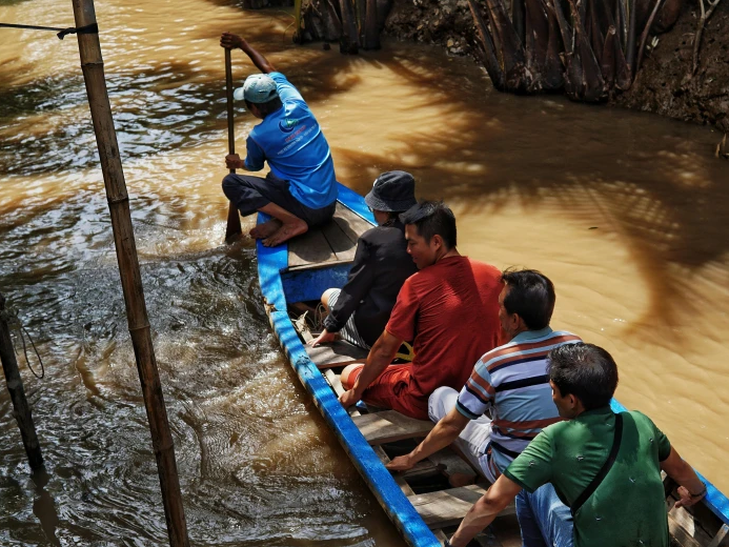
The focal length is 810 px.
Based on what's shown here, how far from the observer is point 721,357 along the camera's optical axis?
5224mm

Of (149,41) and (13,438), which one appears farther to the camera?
(149,41)

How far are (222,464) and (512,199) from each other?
396 centimetres

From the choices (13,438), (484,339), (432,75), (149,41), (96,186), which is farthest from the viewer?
(149,41)

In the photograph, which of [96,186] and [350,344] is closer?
[350,344]

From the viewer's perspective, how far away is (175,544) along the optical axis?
10.8ft

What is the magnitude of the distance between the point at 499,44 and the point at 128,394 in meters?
6.50

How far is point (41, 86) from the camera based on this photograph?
1111 centimetres

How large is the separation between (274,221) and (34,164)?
13.1 feet

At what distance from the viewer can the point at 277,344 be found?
5711mm

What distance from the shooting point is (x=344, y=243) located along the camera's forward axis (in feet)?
19.7

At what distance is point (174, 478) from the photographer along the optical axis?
10.5 ft

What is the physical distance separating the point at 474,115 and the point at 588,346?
7.00 meters

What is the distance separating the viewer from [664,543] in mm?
2652

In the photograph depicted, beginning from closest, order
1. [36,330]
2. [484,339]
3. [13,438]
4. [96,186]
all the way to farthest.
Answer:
[484,339] → [13,438] → [36,330] → [96,186]

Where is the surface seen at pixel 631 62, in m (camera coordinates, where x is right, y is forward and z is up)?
(3.01, 9.10, 2.38)

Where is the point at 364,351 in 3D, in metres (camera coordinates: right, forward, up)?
(0.00, 4.96, -0.48)

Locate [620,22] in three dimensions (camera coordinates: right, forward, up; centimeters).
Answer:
(280, 883, 275)

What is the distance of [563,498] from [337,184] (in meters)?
4.23

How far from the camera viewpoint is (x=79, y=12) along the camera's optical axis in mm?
2805

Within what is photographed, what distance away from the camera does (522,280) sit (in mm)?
3109

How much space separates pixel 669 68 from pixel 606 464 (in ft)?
24.3

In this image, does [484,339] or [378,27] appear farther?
[378,27]
